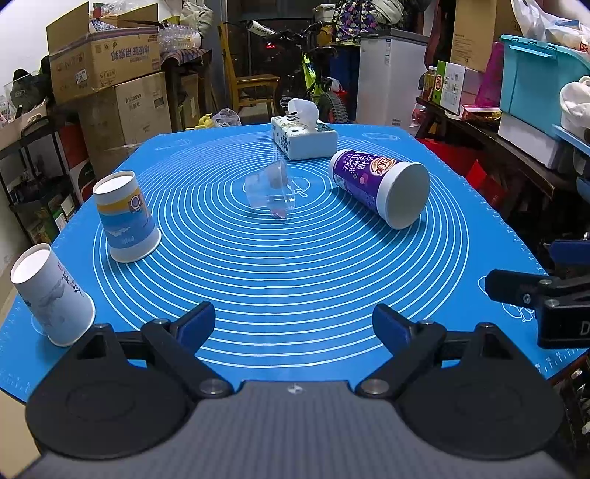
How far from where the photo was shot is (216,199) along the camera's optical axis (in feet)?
1.171

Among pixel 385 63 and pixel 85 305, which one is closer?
pixel 85 305

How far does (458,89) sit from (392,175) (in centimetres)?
92.1

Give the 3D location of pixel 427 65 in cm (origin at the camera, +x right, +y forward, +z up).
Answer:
(65.6, 105.7, 88.2)

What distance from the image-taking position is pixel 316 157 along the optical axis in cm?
45.9

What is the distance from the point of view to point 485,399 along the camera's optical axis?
1.76 inches

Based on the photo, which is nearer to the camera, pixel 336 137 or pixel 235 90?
pixel 336 137

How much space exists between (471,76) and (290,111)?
2.656 feet

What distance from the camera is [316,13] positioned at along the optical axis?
2084mm

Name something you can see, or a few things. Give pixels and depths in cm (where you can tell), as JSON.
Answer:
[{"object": "blue mat", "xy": [295, 273], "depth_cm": 25.2}, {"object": "purple paper cup", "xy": [380, 186], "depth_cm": 27.3}, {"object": "clear plastic cup", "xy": [271, 188]}, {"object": "tissue box", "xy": [304, 138], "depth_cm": 43.0}]

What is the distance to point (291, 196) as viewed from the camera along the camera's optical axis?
0.358m

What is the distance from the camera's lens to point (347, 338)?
0.198 metres

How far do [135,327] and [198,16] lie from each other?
1.965 metres

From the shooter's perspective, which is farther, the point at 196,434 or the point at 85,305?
the point at 85,305

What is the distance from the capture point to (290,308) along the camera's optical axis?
22.0 cm

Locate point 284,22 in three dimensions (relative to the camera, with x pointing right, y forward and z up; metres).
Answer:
(-0.122, 2.226, 2.314)

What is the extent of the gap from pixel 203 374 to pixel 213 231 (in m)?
0.252

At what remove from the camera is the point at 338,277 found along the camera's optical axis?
24.7 centimetres
